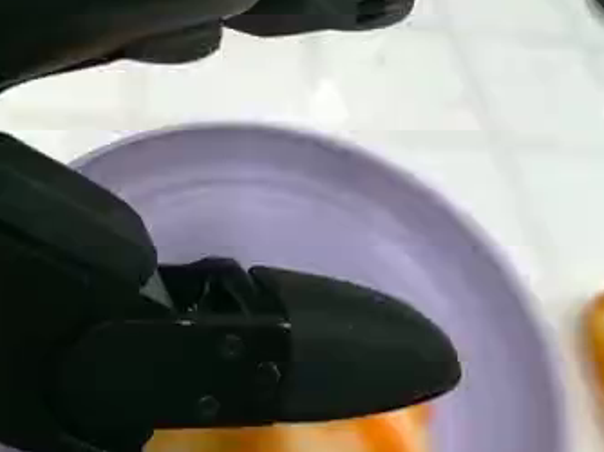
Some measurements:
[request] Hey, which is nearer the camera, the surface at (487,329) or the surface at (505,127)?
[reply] The surface at (487,329) is nearer.
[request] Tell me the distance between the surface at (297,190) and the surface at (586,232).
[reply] It's about 0.141 m.
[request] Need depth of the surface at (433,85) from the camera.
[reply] 0.377 m.
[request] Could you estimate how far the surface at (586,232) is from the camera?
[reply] 0.334 m from the camera.
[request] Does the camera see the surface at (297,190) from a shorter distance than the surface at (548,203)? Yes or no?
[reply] Yes
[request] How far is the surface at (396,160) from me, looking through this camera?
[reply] Roughly 0.335 m.
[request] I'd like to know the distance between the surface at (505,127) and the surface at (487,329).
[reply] approx 0.139 m
